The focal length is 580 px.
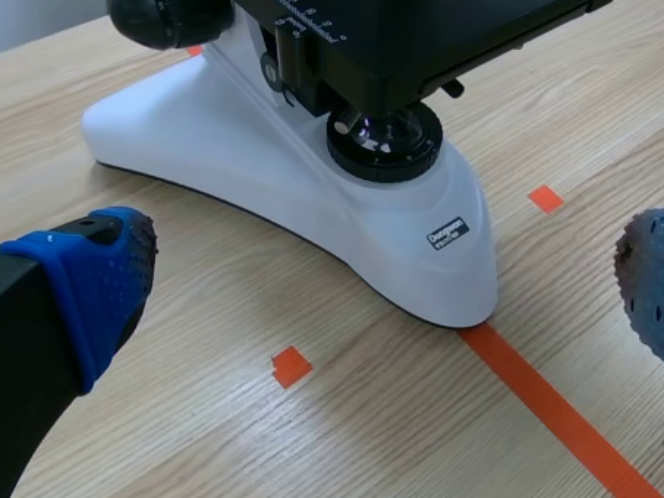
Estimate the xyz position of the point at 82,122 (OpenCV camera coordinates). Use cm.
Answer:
(-16.7, -8.5, 38.6)

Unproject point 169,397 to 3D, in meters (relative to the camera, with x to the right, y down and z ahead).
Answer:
(-0.089, 0.081, 0.316)

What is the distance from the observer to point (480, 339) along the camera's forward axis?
33.8cm

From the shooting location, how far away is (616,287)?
1.181 ft

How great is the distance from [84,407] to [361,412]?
149 millimetres

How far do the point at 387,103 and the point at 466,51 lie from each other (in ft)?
0.116

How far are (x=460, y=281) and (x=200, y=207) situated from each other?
0.186m

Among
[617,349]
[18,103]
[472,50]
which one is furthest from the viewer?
[18,103]

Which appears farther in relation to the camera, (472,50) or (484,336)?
(484,336)

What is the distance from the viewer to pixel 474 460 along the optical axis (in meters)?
0.298

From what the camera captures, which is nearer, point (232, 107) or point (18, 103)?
point (232, 107)

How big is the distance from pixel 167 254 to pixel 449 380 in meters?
0.192

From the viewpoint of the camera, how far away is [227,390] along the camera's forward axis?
31.9 centimetres

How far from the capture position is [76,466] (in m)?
0.294

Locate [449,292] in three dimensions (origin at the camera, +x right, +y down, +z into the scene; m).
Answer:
(0.064, 0.023, 0.313)

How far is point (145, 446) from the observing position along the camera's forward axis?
0.300m

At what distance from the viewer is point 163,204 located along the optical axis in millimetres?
397

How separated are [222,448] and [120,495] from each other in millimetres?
53

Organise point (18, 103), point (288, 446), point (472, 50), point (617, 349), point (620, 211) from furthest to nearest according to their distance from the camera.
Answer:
point (18, 103) → point (620, 211) → point (617, 349) → point (288, 446) → point (472, 50)

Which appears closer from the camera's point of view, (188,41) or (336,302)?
(188,41)

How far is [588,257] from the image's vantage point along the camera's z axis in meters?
0.374

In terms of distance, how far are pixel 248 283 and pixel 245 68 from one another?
132 mm

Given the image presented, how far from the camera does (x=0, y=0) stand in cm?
128.6
